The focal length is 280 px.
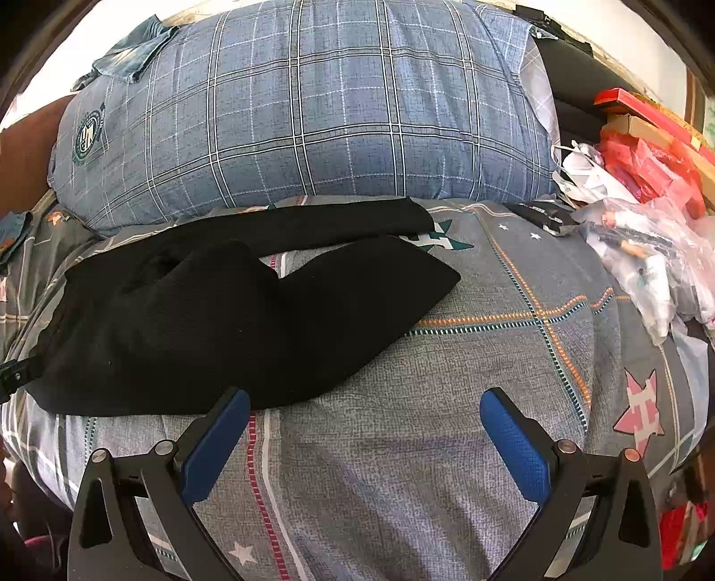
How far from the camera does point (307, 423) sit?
0.499 ft

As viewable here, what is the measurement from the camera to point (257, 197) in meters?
0.430

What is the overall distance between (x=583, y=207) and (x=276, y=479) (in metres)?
0.536

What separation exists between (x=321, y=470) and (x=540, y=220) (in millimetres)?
408

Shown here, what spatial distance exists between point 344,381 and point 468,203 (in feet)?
1.097

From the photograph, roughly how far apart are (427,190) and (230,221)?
0.320 metres

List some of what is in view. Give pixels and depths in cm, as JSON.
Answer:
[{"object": "bed", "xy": [447, 402], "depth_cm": 16.1}]

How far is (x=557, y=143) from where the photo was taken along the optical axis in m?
0.369

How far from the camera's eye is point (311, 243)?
0.272 metres

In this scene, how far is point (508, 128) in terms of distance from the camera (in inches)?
14.43

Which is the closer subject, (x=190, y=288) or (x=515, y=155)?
(x=190, y=288)

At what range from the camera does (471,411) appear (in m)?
0.156

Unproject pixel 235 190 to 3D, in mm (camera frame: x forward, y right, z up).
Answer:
(416, -226, 207)

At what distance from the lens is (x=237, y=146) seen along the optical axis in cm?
37.2

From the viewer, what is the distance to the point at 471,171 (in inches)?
16.22

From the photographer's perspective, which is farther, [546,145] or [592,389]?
[546,145]

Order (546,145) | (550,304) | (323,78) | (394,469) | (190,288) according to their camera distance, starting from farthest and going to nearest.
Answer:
(546,145), (323,78), (550,304), (190,288), (394,469)

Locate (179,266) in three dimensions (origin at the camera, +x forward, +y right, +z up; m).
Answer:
(0.168, -0.135, 0.030)
